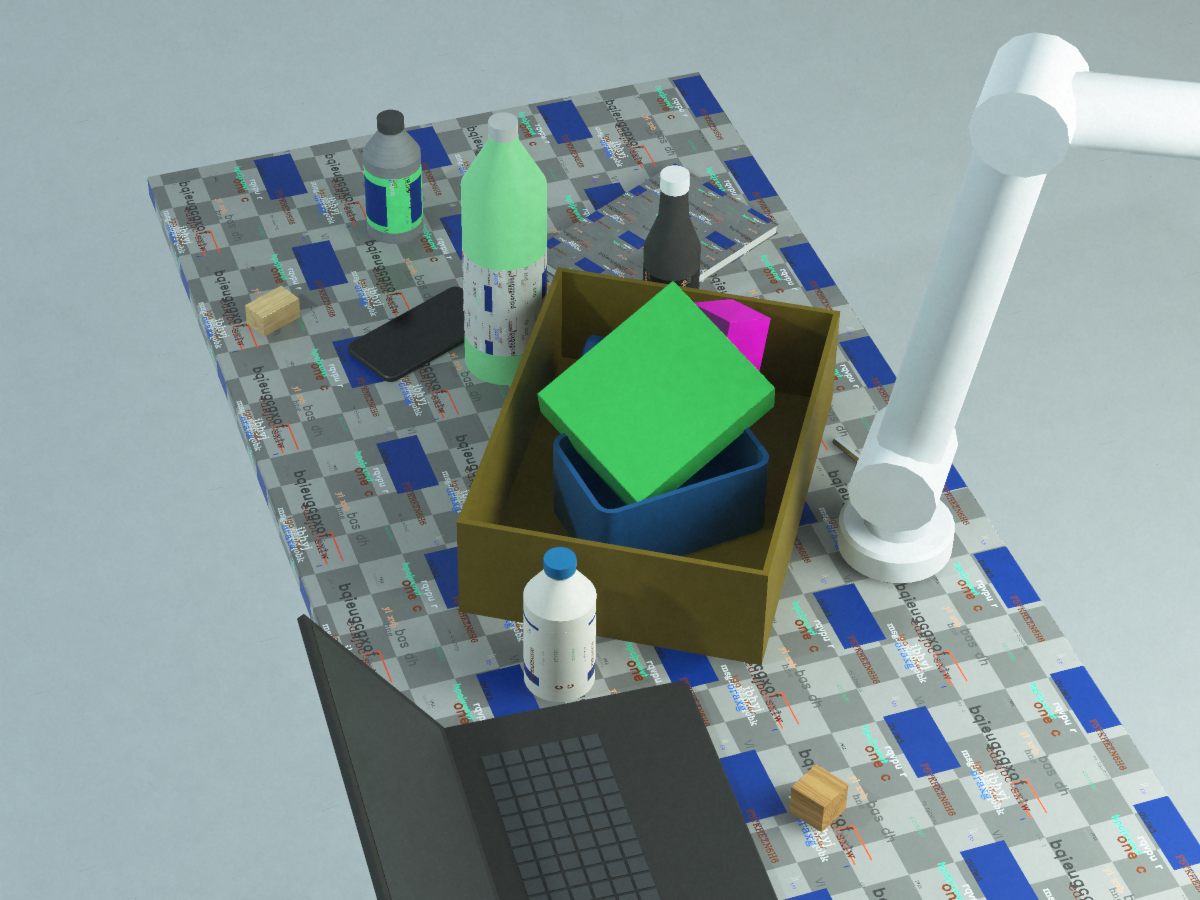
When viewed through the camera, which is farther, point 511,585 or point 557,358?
point 557,358

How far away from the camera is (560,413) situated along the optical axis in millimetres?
2809

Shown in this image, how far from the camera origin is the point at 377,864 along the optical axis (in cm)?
230.2

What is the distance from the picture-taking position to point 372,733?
247.6 cm

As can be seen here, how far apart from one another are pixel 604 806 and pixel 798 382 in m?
0.616

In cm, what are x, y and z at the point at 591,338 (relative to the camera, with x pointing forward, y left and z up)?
(296.6, 0.9, 11.6)

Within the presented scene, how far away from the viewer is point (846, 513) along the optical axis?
9.329ft

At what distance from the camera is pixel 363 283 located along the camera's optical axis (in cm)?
316.0

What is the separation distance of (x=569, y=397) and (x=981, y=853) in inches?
24.00

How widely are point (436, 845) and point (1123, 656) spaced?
1595 millimetres

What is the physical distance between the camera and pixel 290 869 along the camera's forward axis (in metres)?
3.515

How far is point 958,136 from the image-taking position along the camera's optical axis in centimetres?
467.2

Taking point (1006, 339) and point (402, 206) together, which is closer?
point (402, 206)

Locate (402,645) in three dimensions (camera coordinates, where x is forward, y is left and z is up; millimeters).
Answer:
(2749, 190, -188)

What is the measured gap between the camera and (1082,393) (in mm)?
4199

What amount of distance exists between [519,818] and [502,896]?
0.090m

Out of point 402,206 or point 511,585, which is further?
point 402,206
